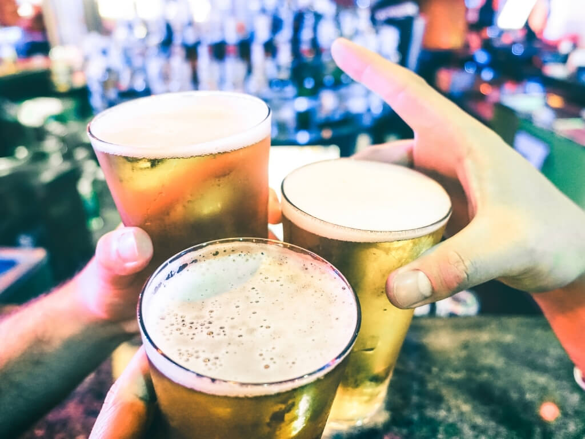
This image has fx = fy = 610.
Give me the difference in range between the spot at <355, 273> and the glass rim located at <239, 383>, the first being farther. 9 cm
In the actual world, the spot at <391, 254> is how far from the glass rim located at <239, 383>? 11 cm
What is the depth value of the spot at <391, 254>? 31 cm
I need the actual distance from the spot at <355, 273> to the spot at <237, 272>, not the on-screen one. 6 cm
